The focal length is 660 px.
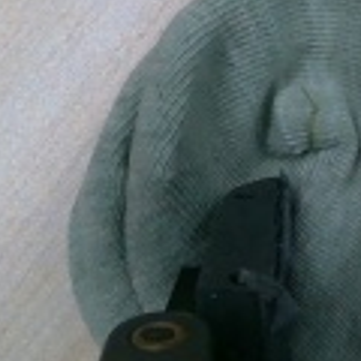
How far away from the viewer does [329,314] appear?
9.4cm

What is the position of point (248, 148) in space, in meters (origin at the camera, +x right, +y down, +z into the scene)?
(0.011, -0.005, 0.101)

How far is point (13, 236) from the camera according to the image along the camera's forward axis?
0.132 metres

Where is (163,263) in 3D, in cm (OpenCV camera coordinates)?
(-0.2, 1.3, 10.1)

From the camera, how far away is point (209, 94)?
9.8 cm

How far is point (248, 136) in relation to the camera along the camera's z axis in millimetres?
100

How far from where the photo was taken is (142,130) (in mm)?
99

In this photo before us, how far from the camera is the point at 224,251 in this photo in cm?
8.2

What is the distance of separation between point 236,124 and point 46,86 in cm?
4.7

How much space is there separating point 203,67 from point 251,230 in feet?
0.085

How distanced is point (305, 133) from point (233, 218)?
1.8 cm

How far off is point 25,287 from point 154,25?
0.181ft

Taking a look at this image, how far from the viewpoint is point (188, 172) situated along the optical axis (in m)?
0.099

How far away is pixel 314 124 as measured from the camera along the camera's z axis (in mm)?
96

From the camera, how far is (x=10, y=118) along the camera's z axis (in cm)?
13.3

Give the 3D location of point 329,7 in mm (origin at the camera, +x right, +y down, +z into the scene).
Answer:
(22, -26, 95)
